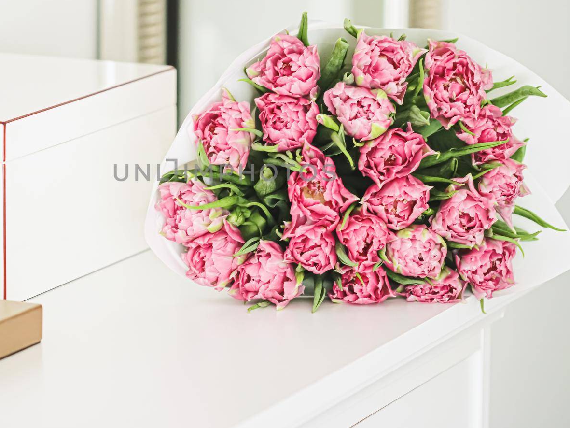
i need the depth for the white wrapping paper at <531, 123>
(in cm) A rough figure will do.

127 centimetres

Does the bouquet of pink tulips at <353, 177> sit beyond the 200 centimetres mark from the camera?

no

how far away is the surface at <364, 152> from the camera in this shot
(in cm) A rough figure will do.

115 centimetres

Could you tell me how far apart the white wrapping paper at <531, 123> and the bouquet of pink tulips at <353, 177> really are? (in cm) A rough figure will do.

18 centimetres

